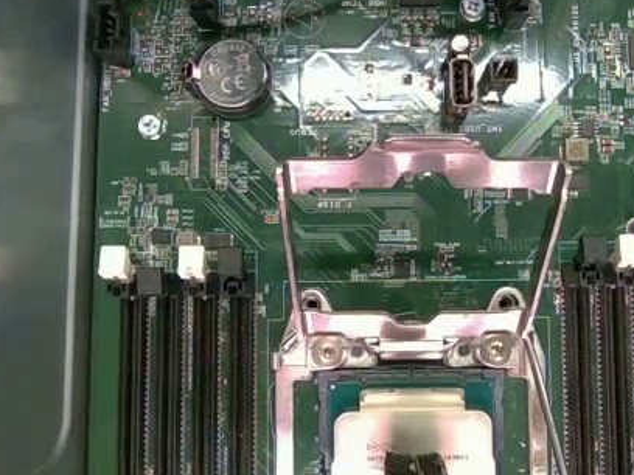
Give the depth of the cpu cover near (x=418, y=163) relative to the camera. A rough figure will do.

The depth is 5 inches.

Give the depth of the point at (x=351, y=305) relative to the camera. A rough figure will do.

The depth is 7 inches.

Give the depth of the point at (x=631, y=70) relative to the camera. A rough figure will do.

The depth is 7 inches.

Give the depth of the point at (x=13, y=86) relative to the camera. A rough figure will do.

The depth is 6 inches.

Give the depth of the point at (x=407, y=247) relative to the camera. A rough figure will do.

The depth is 7 inches.

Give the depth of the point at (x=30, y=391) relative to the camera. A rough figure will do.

The depth is 6 inches.

